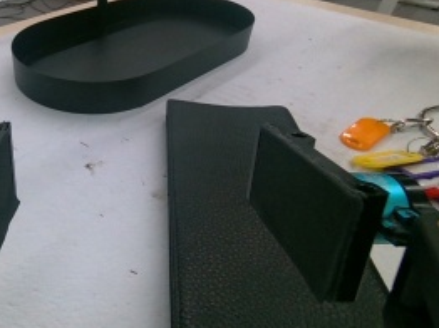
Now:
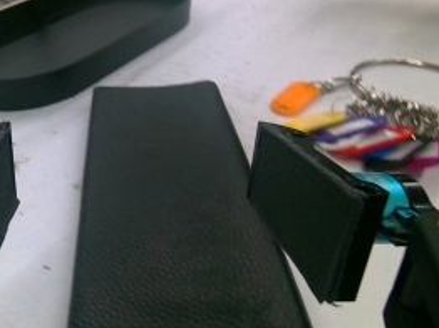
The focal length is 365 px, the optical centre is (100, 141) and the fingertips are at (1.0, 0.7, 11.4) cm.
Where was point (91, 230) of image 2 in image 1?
[183, 237]
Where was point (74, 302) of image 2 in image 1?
[176, 308]
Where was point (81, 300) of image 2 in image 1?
[184, 307]
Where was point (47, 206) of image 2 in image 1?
[127, 211]
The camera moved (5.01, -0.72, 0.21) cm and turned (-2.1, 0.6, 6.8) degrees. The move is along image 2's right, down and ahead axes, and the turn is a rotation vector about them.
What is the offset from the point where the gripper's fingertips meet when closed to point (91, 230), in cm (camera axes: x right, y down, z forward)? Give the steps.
In image 1: (183, 237)
Lens distortion: small
Corrected for the turn = (183, 237) rotated by (2.1, -0.6, -6.8) degrees = (188, 213)
Shift in x = 188 − 91 = 97 px
Pixels from centre = 188 − 100 = 88 px
Depth = (focal length × move right − pixels from centre × move ahead) / shift = (365 × 5.01 − 88 × 0.21) / 97 = (1828.65 − 18.48) / 97 = 1810.17 / 97 = 18.7 cm
Right of the camera = (x − centre x) × depth / focal length = (91 − 100) × 18.7 / 365 = -0.5 cm
Down from the camera = (y − centre y) × depth / focal length = (230 − 141) × 18.7 / 365 = 4.6 cm
Offset = (right, down, depth) − fingertips = (-0.5, 4.6, 18.7) − (1.0, 0.7, 11.4) = (-1.5, 3.9, 7.3) cm
Between the fingers? no
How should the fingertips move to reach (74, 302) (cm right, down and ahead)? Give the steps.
In image 1: (176, 308)
Lens distortion: small
Corrected for the turn = (176, 308) rotated by (2.1, -0.6, -6.8) degrees = (189, 282)
Shift in x = 189 − 74 = 115 px
Pixels from centre = 189 − 100 = 89 px
Depth = (focal length × move right − pixels from centre × move ahead) / shift = (365 × 5.01 − 89 × 0.21) / 115 = (1828.65 − 18.69) / 115 = 1809.96 / 115 = 15.7 cm
Right of the camera = (x − centre x) × depth / focal length = (74 − 100) × 15.7 / 365 = -1.1 cm
Down from the camera = (y − centre y) × depth / focal length = (302 − 141) × 15.7 / 365 = 6.9 cm
Offset = (right, down, depth) − fingertips = (-1.1, 6.9, 15.7) − (1.0, 0.7, 11.4) = (-2.1, 6.2, 4.3) cm
Between the fingers? no
